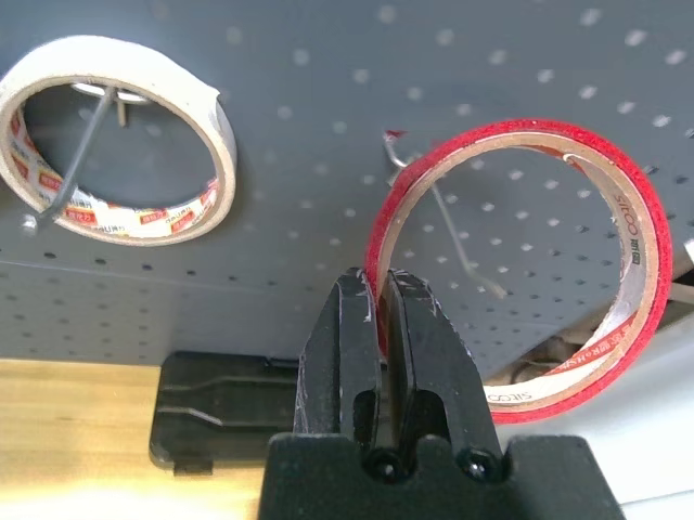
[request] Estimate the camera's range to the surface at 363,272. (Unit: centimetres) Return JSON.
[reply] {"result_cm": 12.5}
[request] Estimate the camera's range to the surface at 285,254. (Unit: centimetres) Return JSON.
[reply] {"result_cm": 25.6}
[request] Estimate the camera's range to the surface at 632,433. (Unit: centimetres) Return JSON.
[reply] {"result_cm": 49.4}
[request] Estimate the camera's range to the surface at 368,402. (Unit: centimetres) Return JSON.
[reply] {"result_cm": 8.4}
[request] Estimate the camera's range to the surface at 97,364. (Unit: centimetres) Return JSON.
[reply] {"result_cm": 34.6}
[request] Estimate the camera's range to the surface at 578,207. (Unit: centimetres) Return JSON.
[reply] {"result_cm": 25.3}
